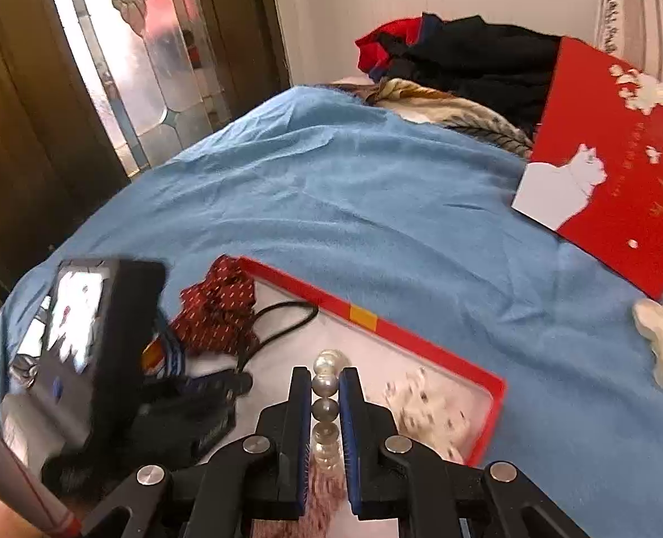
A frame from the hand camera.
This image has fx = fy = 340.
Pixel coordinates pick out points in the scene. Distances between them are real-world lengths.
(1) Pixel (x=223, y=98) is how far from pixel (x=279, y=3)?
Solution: Roughly 352 mm
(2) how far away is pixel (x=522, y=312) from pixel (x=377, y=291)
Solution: Roughly 141 mm
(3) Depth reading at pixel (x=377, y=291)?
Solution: Roughly 314 mm
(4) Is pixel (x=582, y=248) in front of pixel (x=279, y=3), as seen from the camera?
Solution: Yep
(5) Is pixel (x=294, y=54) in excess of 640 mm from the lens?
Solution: Yep
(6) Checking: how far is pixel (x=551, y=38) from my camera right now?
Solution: Roughly 433 mm
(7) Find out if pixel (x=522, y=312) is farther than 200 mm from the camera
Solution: Yep
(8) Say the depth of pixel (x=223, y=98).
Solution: Roughly 879 mm
